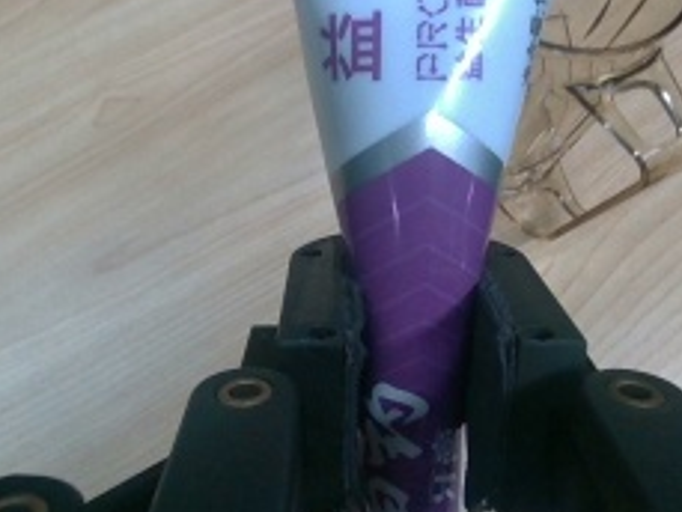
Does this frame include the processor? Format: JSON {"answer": false}
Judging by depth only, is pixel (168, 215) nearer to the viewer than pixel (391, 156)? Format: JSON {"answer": false}
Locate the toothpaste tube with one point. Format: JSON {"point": [412, 138]}
